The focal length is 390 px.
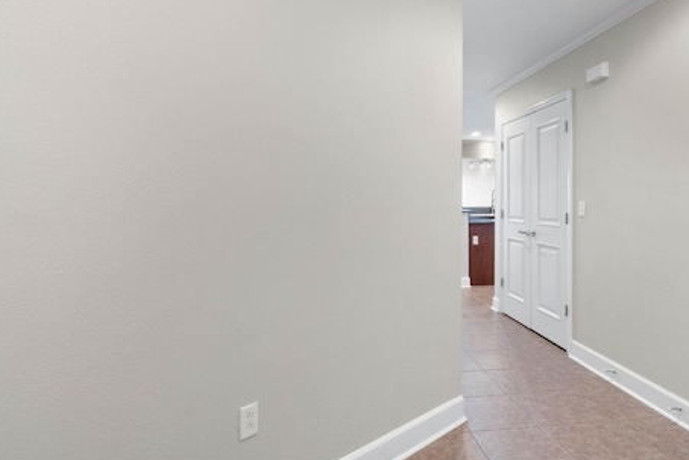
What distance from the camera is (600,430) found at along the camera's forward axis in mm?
2067

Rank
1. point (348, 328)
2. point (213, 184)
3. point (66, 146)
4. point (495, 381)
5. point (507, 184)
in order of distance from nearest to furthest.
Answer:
1. point (66, 146)
2. point (213, 184)
3. point (348, 328)
4. point (495, 381)
5. point (507, 184)

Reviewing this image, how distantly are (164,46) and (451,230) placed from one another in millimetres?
1584

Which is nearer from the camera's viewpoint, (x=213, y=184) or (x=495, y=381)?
(x=213, y=184)

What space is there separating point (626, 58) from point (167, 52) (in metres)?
2.76

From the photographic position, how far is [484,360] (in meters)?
3.05

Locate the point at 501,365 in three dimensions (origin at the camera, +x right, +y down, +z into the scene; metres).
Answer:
(1.21, 1.02, 2.95)

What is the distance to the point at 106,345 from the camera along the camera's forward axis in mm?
1172

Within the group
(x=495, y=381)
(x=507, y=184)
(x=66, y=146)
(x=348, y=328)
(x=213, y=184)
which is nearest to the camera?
(x=66, y=146)

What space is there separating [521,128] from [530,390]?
2.50m

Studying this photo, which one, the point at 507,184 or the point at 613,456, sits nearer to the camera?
the point at 613,456

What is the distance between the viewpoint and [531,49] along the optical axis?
3.07 metres

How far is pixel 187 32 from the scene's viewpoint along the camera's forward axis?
1.22 metres

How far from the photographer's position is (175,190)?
1240 mm

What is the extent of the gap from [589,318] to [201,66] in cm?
304

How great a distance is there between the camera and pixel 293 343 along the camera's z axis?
155cm

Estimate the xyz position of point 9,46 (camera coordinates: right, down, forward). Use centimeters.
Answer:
(-81, -45, 98)

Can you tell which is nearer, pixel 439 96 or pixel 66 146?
pixel 66 146

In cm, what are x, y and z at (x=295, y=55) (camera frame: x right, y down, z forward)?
(-18, -68, 146)

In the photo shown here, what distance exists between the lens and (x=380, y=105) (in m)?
1.74

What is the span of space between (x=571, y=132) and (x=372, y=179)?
216cm

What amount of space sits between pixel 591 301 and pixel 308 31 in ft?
8.97

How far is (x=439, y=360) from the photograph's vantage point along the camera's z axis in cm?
212
